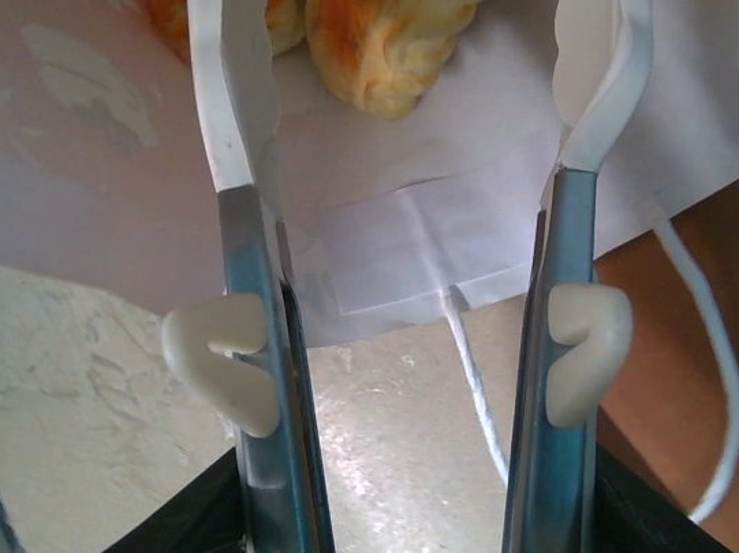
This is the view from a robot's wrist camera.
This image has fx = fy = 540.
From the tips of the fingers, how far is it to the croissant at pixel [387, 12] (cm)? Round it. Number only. 14
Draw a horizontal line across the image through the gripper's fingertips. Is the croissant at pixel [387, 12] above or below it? above
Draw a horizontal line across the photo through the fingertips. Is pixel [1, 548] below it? yes
